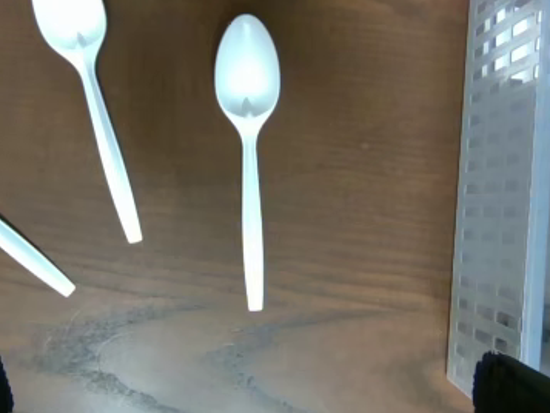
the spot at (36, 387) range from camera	27.4 centimeters
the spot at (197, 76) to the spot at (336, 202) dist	11.2 centimeters
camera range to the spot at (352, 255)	30.8 centimeters
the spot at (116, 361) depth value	28.2 centimeters
